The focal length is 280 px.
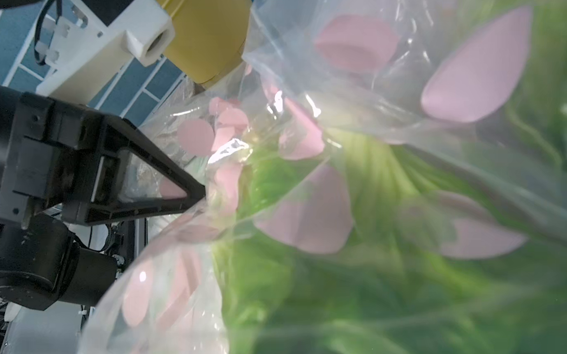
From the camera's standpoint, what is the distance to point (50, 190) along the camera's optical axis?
127 millimetres

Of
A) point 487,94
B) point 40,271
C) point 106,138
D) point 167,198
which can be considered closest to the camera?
point 487,94

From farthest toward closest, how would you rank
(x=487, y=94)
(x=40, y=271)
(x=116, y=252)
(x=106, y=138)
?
(x=116, y=252)
(x=40, y=271)
(x=106, y=138)
(x=487, y=94)

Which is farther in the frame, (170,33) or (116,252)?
(116,252)

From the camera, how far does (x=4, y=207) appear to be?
123 millimetres

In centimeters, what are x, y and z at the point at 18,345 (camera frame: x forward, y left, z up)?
(49.0, 55.5, -32.9)

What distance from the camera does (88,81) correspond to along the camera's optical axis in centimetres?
14.6

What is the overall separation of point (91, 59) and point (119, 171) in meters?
0.057

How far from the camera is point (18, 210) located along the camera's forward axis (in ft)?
0.406

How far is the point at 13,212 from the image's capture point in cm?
12.3

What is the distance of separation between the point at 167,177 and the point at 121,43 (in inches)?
2.92

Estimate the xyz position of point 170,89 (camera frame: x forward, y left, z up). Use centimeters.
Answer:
(52.5, 21.9, 15.7)

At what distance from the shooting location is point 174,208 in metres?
0.175

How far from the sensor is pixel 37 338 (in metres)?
0.447

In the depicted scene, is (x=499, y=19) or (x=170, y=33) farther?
(x=170, y=33)

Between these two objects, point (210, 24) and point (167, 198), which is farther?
point (210, 24)

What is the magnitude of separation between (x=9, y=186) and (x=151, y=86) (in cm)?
43.5

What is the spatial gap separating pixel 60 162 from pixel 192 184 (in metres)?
0.072

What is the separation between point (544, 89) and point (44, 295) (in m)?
0.389

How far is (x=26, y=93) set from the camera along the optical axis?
0.126 metres

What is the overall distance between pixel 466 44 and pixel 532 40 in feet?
0.050

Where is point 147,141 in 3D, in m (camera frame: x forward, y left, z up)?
(0.162, 0.083, 0.020)

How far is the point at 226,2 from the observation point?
11.73 inches
